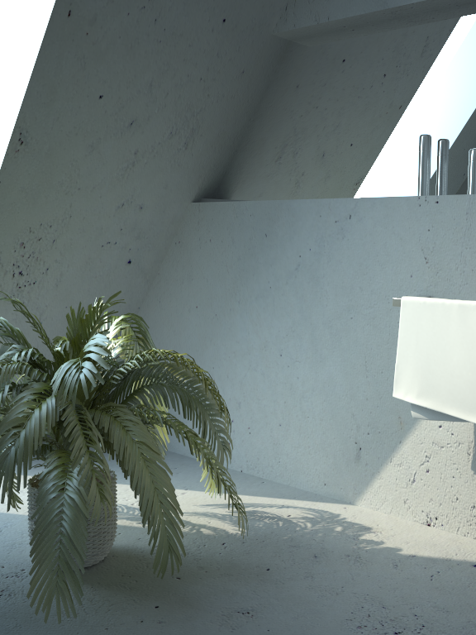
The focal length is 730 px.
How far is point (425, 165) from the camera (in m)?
2.691
